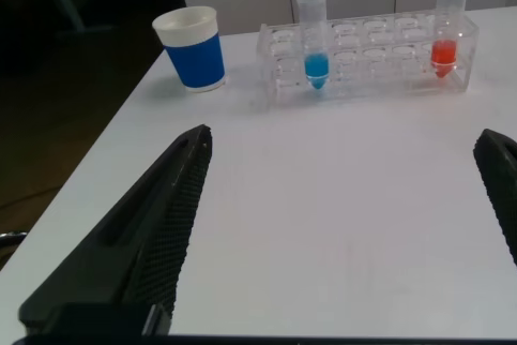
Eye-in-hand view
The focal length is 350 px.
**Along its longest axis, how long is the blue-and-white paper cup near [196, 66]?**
I make the blue-and-white paper cup near [196, 66] about 11 cm.

